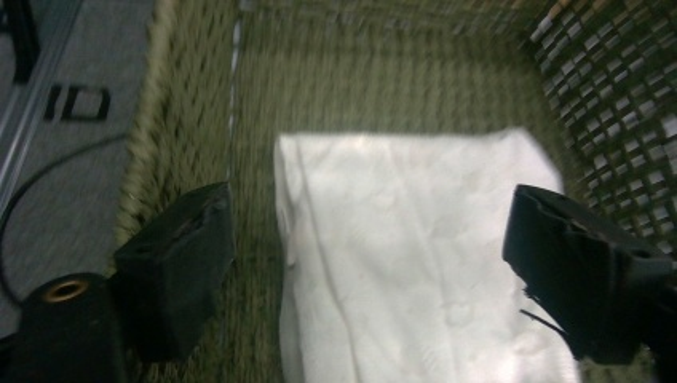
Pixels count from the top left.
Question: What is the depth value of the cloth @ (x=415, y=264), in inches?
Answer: 7.1 in

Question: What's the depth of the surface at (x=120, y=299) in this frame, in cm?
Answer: 6.3 cm

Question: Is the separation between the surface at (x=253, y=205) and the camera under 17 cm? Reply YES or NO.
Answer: NO

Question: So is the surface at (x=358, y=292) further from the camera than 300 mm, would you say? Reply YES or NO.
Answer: NO

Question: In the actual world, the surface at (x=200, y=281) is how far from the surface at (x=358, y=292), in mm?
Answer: 112 mm

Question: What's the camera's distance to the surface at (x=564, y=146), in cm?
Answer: 26.4 cm

